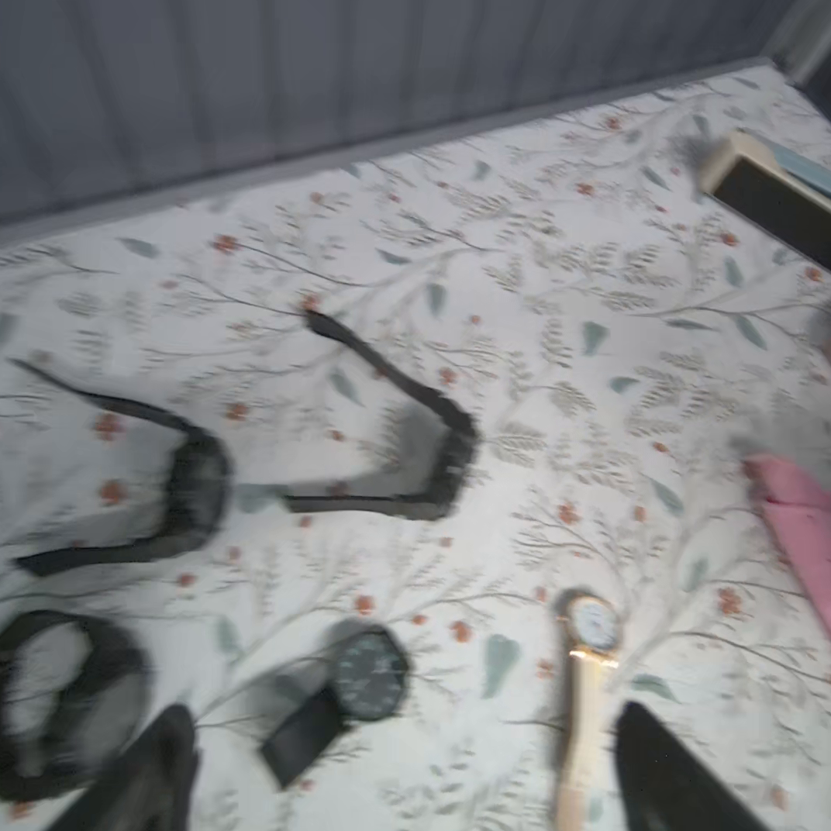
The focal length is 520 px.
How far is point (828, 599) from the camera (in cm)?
32.4
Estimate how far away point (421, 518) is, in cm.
29.9
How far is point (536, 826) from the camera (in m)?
0.26
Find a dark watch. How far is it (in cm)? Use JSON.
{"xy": [360, 694], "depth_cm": 25.8}
